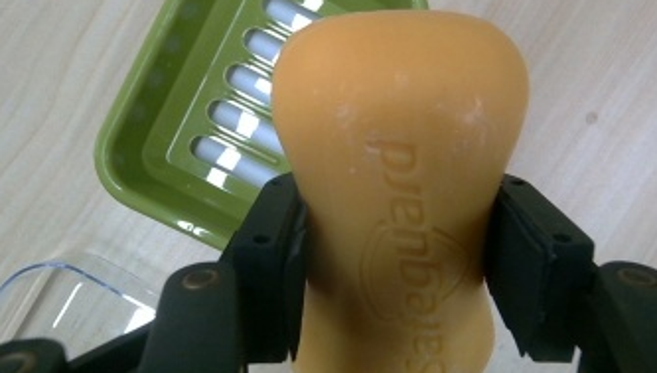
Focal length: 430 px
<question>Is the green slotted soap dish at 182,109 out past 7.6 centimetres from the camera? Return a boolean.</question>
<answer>True</answer>
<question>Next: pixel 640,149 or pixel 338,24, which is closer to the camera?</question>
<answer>Pixel 338,24</answer>
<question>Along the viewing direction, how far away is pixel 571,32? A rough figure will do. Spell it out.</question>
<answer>Twenty centimetres</answer>
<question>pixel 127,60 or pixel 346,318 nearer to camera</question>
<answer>Pixel 346,318</answer>
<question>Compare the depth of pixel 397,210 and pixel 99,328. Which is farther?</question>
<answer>Pixel 99,328</answer>
